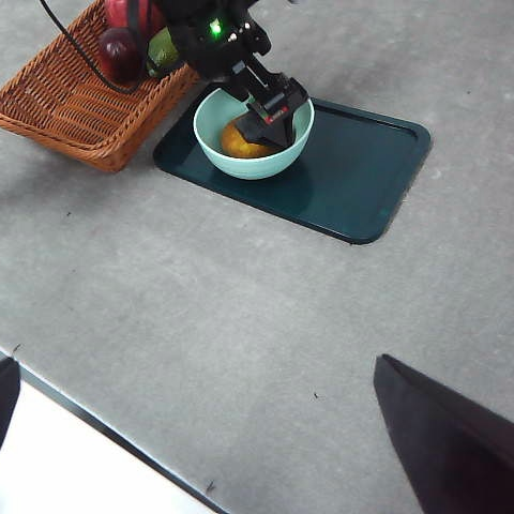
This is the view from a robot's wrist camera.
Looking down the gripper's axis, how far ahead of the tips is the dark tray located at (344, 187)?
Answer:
around 0.378 m
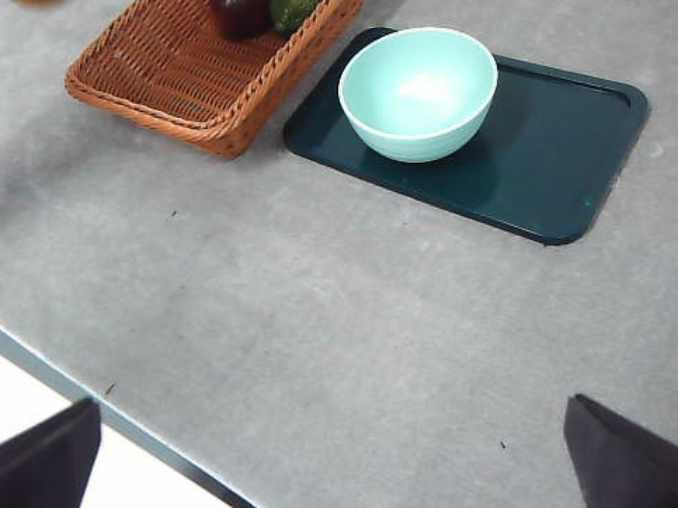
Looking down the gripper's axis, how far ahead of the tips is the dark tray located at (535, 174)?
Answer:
around 0.374 m
